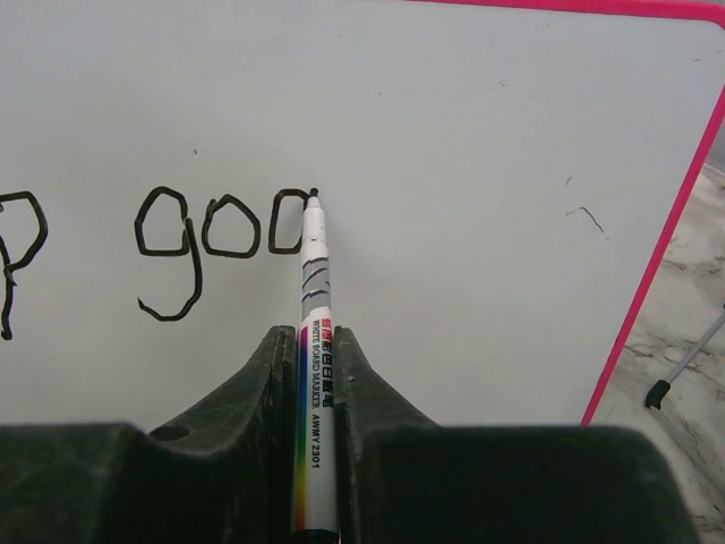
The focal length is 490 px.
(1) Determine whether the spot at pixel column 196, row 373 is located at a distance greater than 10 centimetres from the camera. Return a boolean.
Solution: true
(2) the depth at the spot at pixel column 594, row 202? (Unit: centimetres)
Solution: I'd estimate 22.1 centimetres.
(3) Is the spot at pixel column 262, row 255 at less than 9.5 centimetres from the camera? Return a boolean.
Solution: false
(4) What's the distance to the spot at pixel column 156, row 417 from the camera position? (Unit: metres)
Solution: It's roughly 0.236 metres from the lens.
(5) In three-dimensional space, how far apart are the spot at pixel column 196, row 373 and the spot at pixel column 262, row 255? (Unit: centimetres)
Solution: Estimated: 7.0 centimetres.
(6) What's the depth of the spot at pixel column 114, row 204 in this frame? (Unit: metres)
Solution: 0.181 metres or so.
